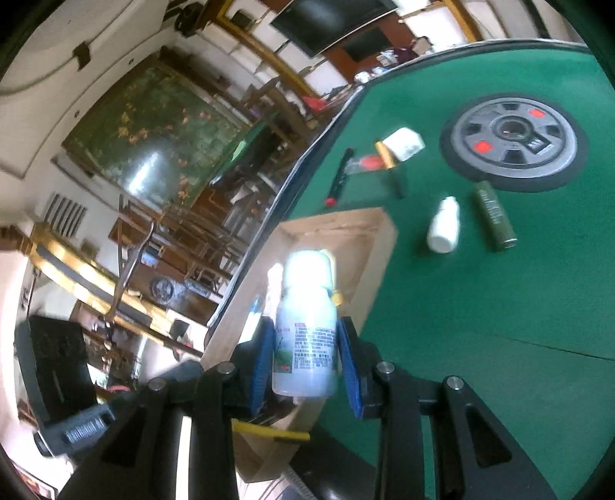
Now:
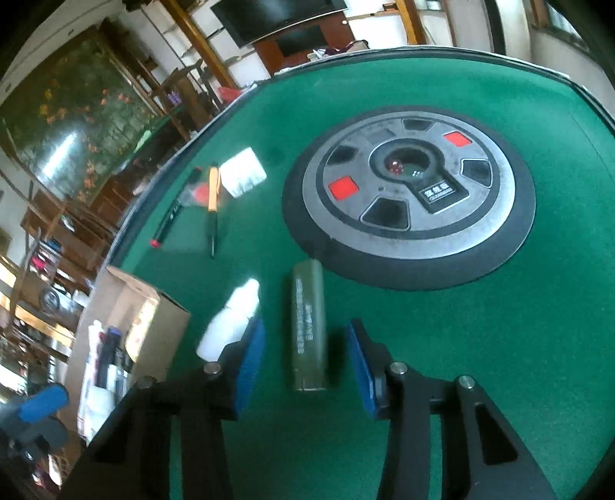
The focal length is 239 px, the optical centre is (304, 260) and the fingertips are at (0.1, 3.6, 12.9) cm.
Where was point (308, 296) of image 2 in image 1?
[490, 197]
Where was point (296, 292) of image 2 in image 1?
[481, 197]
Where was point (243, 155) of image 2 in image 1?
[401, 131]
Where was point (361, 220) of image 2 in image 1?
[500, 161]
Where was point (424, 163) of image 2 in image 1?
[522, 129]
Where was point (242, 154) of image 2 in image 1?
[399, 131]
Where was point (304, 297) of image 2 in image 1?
[488, 197]
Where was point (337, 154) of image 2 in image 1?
[469, 128]
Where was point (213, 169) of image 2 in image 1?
[378, 143]
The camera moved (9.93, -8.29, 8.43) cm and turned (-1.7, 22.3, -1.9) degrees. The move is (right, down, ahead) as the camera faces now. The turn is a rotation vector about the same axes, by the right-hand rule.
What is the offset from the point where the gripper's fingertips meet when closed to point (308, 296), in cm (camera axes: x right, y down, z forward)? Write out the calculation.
In image 1: (490, 197)
Lens distortion: too large to triangulate
Depth: about 14.0 cm
Right of the camera = (x - centre x) * depth / focal length = (308 - 304) * 14.0 / 239 = 0.2 cm
Down from the camera = (y - centre y) * depth / focal length = (296 - 260) * 14.0 / 239 = 2.1 cm
Offset = (right, down, depth) - fingertips = (0.2, 2.1, 14.0) - (0.1, 3.6, 12.9) = (0.1, -1.5, 1.1) cm
If I closed now, would that point be between the fingertips? maybe
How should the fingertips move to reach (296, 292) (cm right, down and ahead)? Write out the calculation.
In image 1: (481, 197)
Lens distortion: too large to triangulate
Depth: about 14.4 cm
Right of the camera = (x - centre x) * depth / focal length = (296 - 304) * 14.4 / 239 = -0.5 cm
Down from the camera = (y - centre y) * depth / focal length = (292 - 260) * 14.4 / 239 = 1.9 cm
Offset = (right, down, depth) - fingertips = (-0.5, 1.9, 14.4) - (0.1, 3.6, 12.9) = (-0.6, -1.7, 1.5) cm
If I closed now, would that point be between the fingertips? no
